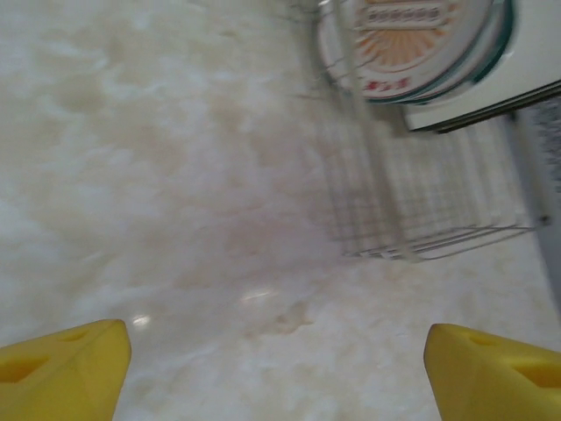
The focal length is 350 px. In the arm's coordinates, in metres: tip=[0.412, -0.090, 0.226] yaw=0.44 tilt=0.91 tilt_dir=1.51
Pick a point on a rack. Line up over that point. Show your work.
Rack: pixel (415, 196)
Where the gripper would land: (132, 327)
Gap right in the image ≈ 0.360 m
Gap up in the image ≈ 0.179 m
Image right, in the arm's axes = (cos(yaw), sin(yaw)) = (cos(0.44), sin(0.44)) = (0.905, 0.426)
Image up, in the arm's axes = (-sin(yaw), cos(yaw)) = (-0.426, 0.905)
Move = gap right · image right + gap up · image up = 0.360 · (0.905, 0.426) + 0.179 · (-0.426, 0.905) = (0.250, 0.315) m
Goal = tip + move = (0.412, -0.090) + (0.250, 0.315) = (0.662, 0.225) m
Distance to move = √(0.250² + 0.315²) = 0.402 m
Lined up already (within 0.02 m)? 0.402 ≥ 0.02, so no
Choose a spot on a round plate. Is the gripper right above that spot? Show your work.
Round plate: pixel (409, 43)
Where the gripper would land: (132, 327)
Gap right in the image ≈ 0.223 m
Gap up in the image ≈ 0.292 m
Image right, in the arm's axes = (cos(yaw), sin(yaw)) = (cos(0.44), sin(0.44)) = (0.905, 0.426)
Image up, in the arm's axes = (-sin(yaw), cos(yaw)) = (-0.426, 0.905)
Move = gap right · image right + gap up · image up = 0.223 · (0.905, 0.426) + 0.292 · (-0.426, 0.905) = (0.077, 0.359) m
Goal = tip + move = (0.412, -0.090) + (0.077, 0.359) = (0.489, 0.269) m
Distance to move = √(0.077² + 0.359²) = 0.367 m
Lined up (within 0.02 m)? 0.367 ≥ 0.02, so no
